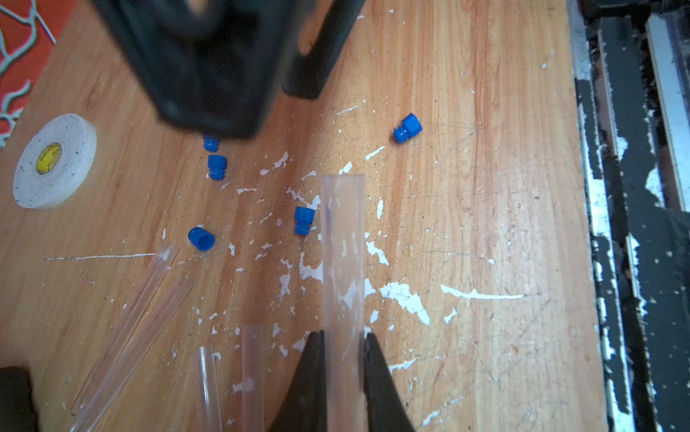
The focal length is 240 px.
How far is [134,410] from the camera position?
202mm

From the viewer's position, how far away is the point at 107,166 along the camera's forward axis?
0.291 m

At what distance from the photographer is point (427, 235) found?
0.180 m

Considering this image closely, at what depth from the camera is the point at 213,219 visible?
0.232 metres

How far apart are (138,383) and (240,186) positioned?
0.180 m

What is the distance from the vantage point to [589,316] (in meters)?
0.146

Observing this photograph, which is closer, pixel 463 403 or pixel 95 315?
pixel 463 403

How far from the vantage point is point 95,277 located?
251mm

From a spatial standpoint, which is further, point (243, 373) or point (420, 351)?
point (243, 373)

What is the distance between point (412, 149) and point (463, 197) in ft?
0.178

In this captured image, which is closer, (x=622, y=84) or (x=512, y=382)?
(x=512, y=382)

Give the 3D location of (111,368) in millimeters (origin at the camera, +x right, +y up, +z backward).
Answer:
(-214, -134, -217)

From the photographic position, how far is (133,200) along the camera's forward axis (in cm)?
26.6

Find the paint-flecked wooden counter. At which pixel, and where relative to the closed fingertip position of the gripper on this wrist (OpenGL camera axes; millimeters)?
[484,187], offset (100, 65, -84)

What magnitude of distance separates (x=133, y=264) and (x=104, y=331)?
2.42 inches

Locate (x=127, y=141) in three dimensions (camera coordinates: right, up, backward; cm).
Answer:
(-27.1, 7.7, -29.4)

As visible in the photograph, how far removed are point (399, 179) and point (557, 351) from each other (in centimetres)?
14.3

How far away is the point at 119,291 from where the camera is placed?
23.9cm
